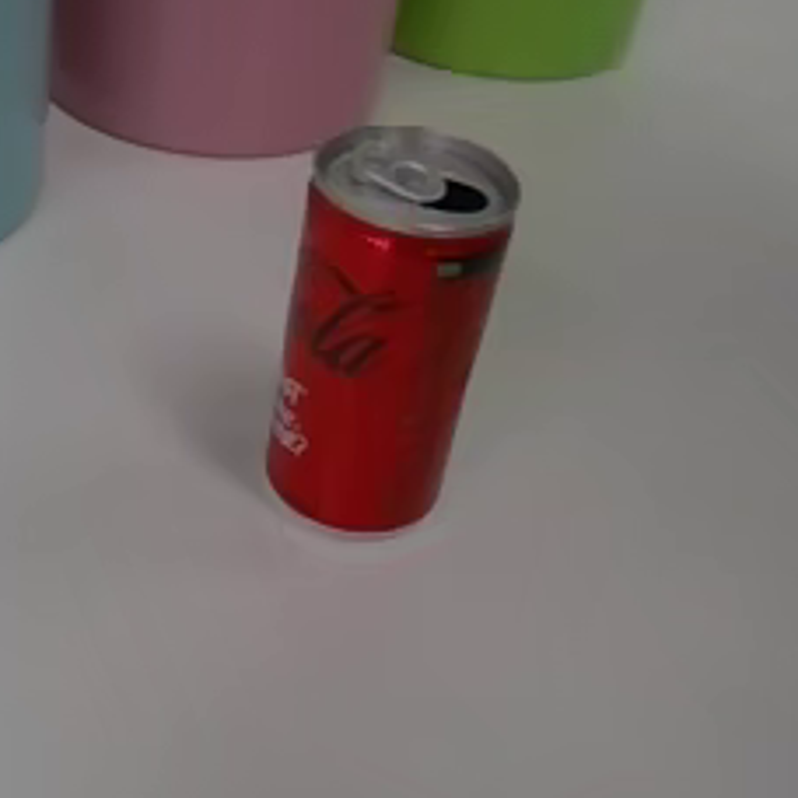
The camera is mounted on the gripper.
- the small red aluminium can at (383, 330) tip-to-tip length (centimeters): 11.1
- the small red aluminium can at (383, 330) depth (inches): 13.5
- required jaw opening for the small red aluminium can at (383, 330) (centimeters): 5.0
